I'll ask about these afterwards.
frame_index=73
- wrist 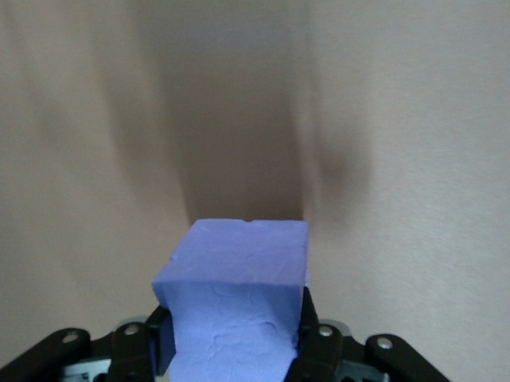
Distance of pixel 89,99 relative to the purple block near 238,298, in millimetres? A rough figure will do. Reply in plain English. Best guess: 154 millimeters.
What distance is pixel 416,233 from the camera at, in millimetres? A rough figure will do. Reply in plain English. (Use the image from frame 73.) It's 165 millimeters away.
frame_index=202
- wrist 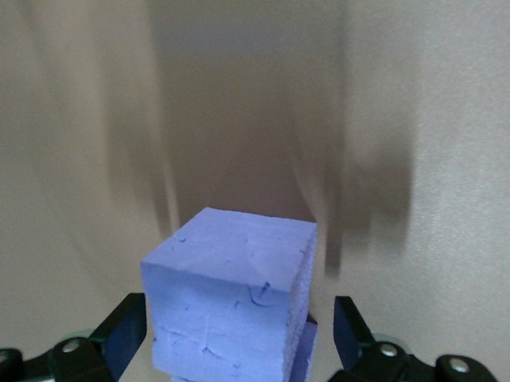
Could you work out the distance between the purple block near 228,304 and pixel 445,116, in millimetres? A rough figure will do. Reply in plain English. The distance is about 112 millimeters.
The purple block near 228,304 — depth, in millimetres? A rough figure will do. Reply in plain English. 119 millimeters from the camera.
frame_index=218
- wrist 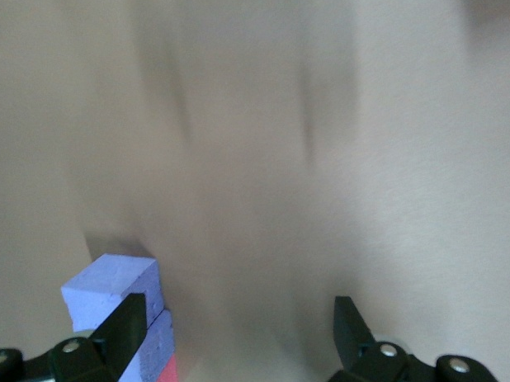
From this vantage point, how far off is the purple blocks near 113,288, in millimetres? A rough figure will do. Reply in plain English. 283 millimeters.
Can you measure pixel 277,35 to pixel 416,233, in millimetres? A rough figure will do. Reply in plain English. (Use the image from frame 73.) The distance is about 123 millimeters.
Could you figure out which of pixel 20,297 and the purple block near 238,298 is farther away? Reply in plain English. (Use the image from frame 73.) The farther one is pixel 20,297.
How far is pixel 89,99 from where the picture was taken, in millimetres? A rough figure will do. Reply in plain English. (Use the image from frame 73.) Approximately 195 millimeters.
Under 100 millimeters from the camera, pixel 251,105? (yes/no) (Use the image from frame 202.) No.
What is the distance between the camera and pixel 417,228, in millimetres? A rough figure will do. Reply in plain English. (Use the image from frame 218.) It's 243 millimeters away.
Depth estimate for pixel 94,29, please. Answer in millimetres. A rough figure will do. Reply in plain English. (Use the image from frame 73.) I'd say 181 millimeters.
